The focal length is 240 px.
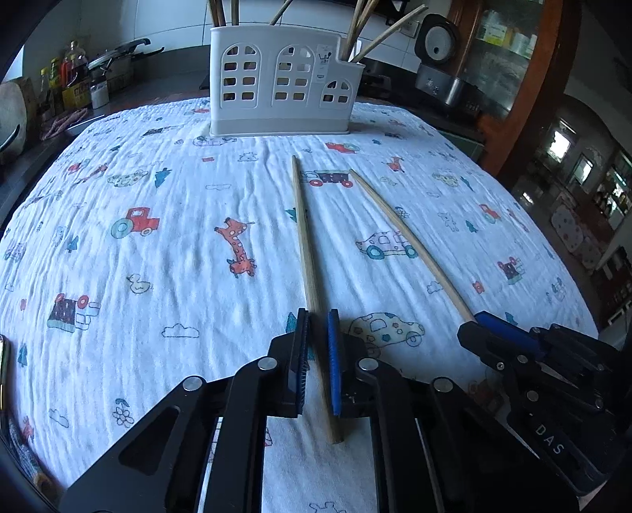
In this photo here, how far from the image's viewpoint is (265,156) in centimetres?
23.5

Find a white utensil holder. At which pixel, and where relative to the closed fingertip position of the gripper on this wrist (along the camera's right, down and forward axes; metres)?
(283, 81), offset (-0.041, -0.237, 0.098)

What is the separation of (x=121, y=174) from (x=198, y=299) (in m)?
0.19

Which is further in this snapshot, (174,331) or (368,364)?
(174,331)

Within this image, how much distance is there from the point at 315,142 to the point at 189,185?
0.532ft

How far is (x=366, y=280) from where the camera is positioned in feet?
0.51

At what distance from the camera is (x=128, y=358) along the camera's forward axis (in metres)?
0.09

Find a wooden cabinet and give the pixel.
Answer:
(526, 79)

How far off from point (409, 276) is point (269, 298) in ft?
0.32

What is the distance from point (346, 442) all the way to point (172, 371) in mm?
92

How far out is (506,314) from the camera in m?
0.16

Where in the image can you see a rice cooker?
(439,59)

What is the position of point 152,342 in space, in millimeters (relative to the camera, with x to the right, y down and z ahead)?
(-90, 47, 103)

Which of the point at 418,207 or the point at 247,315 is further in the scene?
the point at 418,207

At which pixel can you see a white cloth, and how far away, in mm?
[158, 244], 143 mm

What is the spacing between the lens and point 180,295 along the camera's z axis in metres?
0.12

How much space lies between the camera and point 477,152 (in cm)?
83.7

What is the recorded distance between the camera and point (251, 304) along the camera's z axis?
0.430ft

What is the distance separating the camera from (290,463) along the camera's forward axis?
0.08 meters

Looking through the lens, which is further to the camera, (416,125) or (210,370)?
(416,125)

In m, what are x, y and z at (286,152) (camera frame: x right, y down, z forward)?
(-0.035, -0.113, 0.249)
